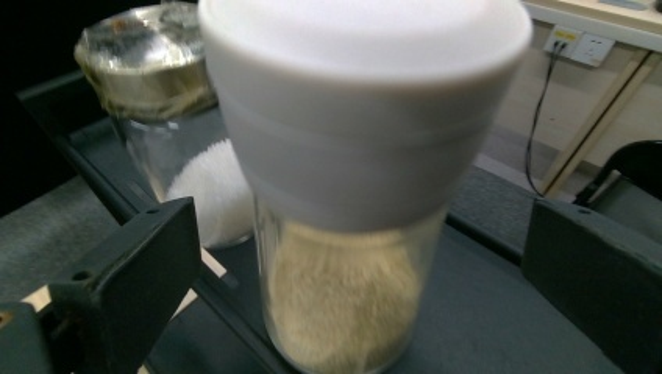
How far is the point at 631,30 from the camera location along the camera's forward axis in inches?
60.41

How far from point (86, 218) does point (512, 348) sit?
66.05 inches

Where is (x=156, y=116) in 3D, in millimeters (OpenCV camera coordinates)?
(-65, -27, 127)

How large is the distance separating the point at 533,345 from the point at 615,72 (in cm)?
210.7

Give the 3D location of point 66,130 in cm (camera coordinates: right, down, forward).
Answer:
(-19.6, -4.2, 25.0)

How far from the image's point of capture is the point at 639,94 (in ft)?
5.476

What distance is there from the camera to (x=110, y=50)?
12.4cm

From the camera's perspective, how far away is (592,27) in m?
1.616

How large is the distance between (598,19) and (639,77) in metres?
0.341

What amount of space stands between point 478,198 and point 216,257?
1455 mm

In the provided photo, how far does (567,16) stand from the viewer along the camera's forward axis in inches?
65.28

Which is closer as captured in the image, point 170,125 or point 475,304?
point 170,125

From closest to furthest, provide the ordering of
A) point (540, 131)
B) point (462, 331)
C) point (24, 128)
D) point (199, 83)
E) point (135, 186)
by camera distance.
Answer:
point (199, 83) < point (462, 331) < point (135, 186) < point (24, 128) < point (540, 131)

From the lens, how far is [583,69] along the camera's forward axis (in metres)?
1.755

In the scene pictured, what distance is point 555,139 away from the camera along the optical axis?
79.42 inches

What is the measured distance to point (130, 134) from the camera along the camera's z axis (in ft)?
0.454

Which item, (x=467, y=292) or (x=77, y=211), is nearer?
(x=467, y=292)

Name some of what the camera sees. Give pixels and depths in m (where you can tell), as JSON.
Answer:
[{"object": "white lid", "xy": [352, 194]}, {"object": "metal lid", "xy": [158, 94], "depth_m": 0.121}]
